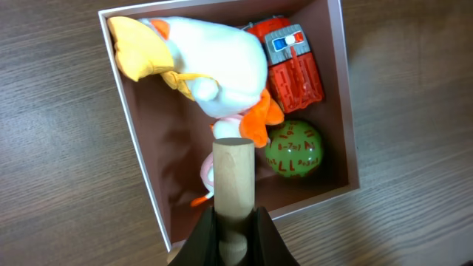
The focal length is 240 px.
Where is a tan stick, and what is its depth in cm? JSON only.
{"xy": [233, 150], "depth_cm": 8.2}
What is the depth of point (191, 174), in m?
0.28
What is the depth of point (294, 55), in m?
0.22
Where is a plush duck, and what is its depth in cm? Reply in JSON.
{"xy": [205, 56], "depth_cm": 19.2}
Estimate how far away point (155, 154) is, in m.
0.26
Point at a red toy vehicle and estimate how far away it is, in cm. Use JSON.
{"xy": [294, 80], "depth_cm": 23.0}
